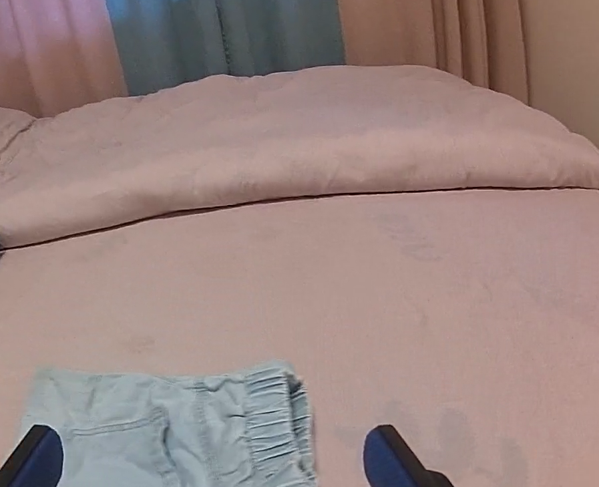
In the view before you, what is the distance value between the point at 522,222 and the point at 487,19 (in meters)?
1.211

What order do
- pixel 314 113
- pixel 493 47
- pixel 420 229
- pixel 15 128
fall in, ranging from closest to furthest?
pixel 420 229, pixel 314 113, pixel 15 128, pixel 493 47

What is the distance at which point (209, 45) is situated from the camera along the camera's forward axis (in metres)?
1.207

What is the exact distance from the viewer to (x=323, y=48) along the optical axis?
4.170 ft

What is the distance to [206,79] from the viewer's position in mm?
1164

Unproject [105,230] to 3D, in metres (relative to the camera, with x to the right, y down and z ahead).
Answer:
(-0.328, -0.032, 0.651)

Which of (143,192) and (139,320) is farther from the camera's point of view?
(143,192)

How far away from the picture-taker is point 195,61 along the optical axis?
1.233m

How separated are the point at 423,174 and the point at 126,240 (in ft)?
1.573

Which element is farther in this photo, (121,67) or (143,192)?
(121,67)

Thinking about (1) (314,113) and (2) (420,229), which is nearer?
(2) (420,229)

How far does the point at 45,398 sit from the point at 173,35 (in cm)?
123.0

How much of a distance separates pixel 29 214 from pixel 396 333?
63.6cm

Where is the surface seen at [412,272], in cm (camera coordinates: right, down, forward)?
(13.3, 3.0, 47.3)

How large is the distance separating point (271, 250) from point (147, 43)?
40.61 inches

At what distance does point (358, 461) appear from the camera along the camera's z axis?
274 mm

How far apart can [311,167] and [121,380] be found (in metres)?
0.436

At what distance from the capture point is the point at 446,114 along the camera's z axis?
0.743 meters

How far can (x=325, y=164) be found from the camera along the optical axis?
0.635 metres

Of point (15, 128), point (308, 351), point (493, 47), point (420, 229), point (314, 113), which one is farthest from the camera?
point (493, 47)

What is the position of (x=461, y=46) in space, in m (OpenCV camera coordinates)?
(0.619, -0.742, 1.319)

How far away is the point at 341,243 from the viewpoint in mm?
538

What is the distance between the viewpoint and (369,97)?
2.950 feet
